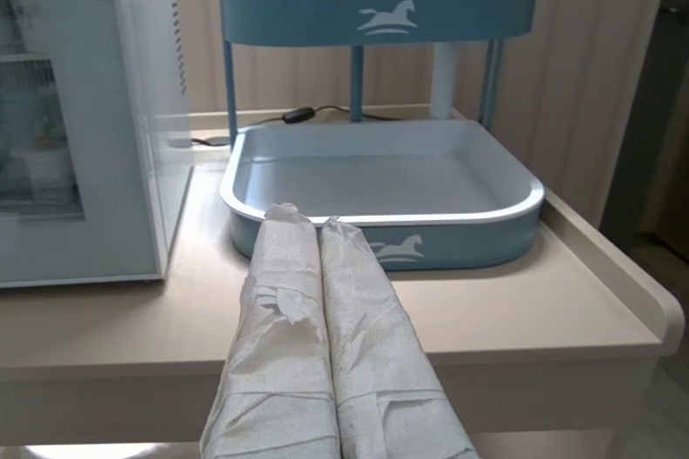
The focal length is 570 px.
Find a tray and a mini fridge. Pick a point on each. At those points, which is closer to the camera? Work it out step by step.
Tray: at (421, 179), depth ≈ 76.0 cm
Mini fridge: at (39, 199), depth ≈ 52.8 cm
Compare the depths: 52.8 < 76.0
Answer: mini fridge
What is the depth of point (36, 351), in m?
0.476
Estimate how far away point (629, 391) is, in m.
0.495
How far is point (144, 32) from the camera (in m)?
0.490
